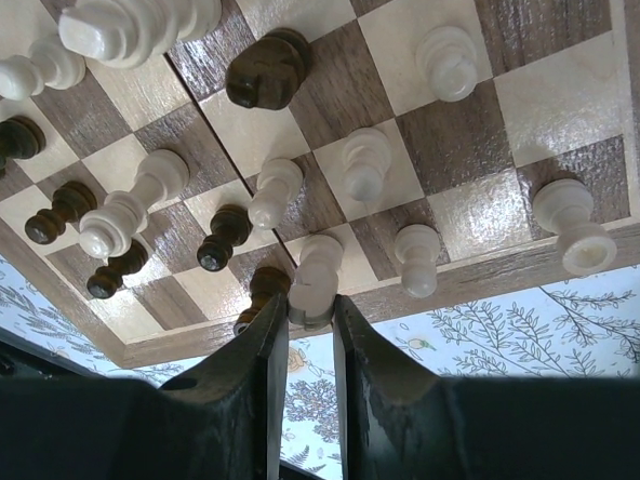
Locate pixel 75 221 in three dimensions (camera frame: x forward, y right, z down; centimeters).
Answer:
(16.9, -9.9, -0.8)

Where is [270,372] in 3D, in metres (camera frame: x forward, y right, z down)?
(0.107, -0.013, 0.034)

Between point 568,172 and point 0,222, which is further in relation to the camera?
point 0,222

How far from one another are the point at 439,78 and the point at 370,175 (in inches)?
1.20

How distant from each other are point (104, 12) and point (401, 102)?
3.26 inches

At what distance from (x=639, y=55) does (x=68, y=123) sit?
0.183 meters

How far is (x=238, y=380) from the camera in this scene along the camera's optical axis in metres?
0.075

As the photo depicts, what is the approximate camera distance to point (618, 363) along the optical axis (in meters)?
0.213

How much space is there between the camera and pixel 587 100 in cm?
12.2

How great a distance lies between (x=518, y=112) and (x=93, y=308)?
21.4cm

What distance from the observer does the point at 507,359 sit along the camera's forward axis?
0.736ft

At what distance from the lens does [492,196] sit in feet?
0.472

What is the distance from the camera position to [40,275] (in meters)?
0.211

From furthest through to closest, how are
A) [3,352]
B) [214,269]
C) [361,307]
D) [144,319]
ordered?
[3,352] → [144,319] → [361,307] → [214,269]

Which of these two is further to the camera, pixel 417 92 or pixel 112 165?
pixel 112 165

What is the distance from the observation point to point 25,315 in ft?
0.908

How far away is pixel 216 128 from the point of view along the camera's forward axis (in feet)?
0.479

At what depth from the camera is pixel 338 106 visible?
0.442 ft

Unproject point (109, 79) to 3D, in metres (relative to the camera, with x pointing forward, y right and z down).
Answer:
(0.142, -0.071, -0.054)

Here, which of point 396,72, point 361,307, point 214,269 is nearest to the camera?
point 396,72

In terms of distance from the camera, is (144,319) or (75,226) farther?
(144,319)

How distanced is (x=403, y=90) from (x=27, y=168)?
0.152 metres

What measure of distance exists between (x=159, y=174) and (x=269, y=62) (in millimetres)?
64
